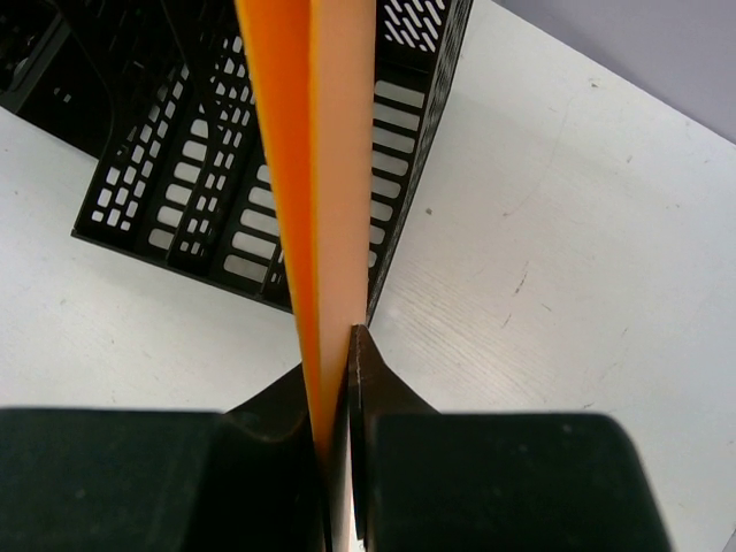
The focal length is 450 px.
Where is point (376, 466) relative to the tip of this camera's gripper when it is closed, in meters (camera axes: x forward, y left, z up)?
(-0.117, -0.007, 0.003)

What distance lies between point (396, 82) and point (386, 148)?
6.8 centimetres

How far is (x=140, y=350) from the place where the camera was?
0.442 meters

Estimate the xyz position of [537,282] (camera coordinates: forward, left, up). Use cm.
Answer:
(42.8, -16.1, 0.0)

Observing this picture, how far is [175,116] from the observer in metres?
0.442

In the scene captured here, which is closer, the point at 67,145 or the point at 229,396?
the point at 229,396

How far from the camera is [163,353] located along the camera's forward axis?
440mm

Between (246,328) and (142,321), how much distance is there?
106mm

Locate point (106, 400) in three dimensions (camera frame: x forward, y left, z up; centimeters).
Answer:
(43.9, 25.8, -11.6)

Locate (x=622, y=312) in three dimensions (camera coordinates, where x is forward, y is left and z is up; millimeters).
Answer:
(422, -240, -28)

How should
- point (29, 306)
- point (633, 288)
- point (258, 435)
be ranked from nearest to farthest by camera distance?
1. point (258, 435)
2. point (633, 288)
3. point (29, 306)

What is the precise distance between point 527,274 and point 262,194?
0.269 meters

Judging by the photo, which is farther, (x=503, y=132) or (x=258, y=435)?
(x=503, y=132)

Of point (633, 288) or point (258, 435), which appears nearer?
point (258, 435)

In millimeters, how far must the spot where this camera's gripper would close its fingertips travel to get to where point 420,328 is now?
288

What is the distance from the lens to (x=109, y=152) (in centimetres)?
37.4

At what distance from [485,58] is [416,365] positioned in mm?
313

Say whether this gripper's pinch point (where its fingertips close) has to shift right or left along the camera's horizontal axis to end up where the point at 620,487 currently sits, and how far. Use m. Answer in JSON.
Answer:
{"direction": "right", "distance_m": 0.024}

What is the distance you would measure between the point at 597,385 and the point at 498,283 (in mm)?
131

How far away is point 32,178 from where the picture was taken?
46.2 cm

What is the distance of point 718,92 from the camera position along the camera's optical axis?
399mm

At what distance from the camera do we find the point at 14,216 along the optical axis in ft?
1.509

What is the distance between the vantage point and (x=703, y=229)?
42.5 cm

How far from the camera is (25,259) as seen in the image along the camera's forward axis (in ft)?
1.494

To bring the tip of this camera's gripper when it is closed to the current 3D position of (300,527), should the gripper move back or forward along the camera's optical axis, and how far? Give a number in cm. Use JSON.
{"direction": "back", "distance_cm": 8.5}

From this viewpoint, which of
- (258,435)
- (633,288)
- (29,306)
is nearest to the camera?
(258,435)

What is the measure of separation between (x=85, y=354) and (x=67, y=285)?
7.3 cm
